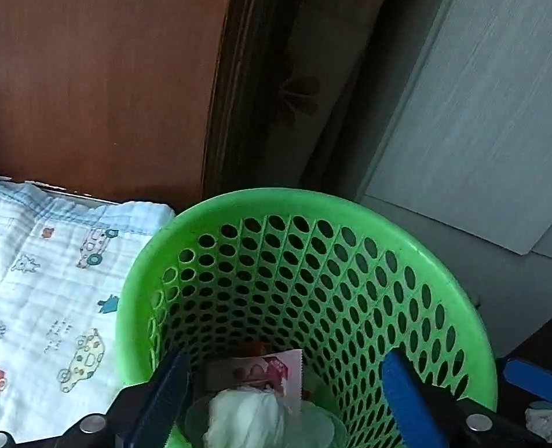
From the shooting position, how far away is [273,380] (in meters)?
0.34

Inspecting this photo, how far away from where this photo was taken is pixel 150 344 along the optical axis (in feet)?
0.65

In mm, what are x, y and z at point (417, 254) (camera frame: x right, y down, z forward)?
(127, 26, 300)

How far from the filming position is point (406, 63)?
1.450ft

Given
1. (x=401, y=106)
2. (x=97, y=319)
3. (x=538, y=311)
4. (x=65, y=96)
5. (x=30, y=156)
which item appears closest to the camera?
(x=97, y=319)

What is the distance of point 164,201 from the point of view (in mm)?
318

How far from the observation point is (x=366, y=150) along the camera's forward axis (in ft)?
1.83

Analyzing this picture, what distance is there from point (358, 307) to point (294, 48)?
0.39 metres

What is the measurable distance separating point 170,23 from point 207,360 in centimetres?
33.8

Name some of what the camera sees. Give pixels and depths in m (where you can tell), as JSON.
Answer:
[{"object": "crumpled paper ball", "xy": [245, 425], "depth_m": 0.293}, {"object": "pink wrapper", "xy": [269, 369], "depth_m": 0.346}, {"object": "green basket", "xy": [423, 269], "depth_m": 0.297}, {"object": "clear plastic lid", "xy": [311, 432]}]

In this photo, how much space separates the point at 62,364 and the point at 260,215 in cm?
19.8

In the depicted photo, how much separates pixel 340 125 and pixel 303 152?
0.372 feet

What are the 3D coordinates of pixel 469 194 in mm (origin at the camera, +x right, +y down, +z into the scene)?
(313, -55, 518)

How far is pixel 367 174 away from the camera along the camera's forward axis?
1.780 feet

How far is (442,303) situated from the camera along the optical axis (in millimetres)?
279

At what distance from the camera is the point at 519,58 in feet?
1.18

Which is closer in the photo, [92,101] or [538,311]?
[92,101]

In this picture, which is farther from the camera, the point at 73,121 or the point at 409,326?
the point at 409,326
